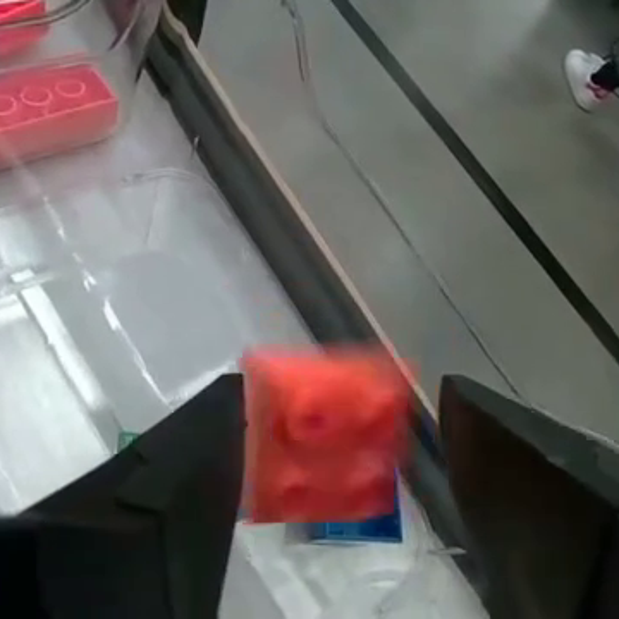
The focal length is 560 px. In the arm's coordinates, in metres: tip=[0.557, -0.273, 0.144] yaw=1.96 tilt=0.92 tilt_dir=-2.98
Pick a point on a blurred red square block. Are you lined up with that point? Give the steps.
Blurred red square block: pixel (327, 432)
Spot straight below the gripper: (212, 523)
Gap right in the image ≈ -0.006 m, after correcting for the viewing angle (in raw pixels, the point is right of the landing spot)
Gap up in the image ≈ -0.008 m, after correcting for the viewing angle (in raw pixels, the point is above the landing spot)
Image right, in the arm's axes = (cos(yaw), sin(yaw)) = (cos(1.96), sin(1.96)) = (-0.379, 0.925)
Image up, in the arm's axes = (-sin(yaw), cos(yaw)) = (-0.925, -0.379)
Move = gap right × image right + gap up × image up = -0.006 × (-0.379, 0.925) + (-0.008) × (-0.925, -0.379) = (0.010, -0.003) m
Goal = tip + move = (0.557, -0.273) + (0.010, -0.003) = (0.567, -0.276) m
Distance to move = √(0.010² + (-0.003)²) = 0.010 m
Lined up (within 0.02 m)? 0.010 < 0.02, so yes
